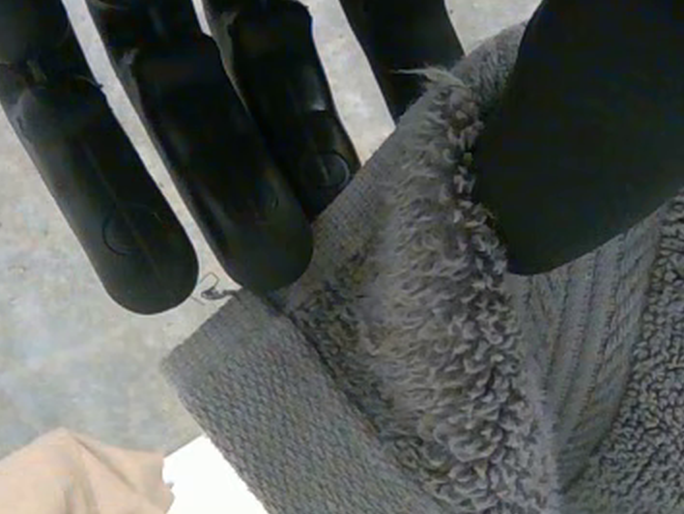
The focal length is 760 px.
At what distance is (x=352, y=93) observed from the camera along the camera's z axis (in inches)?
25.87

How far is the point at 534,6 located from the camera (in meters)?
0.68

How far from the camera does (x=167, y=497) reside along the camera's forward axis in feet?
1.82

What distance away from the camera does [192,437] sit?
66.9cm

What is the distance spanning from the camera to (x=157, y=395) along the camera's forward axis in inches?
25.97

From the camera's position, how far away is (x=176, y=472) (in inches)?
24.10
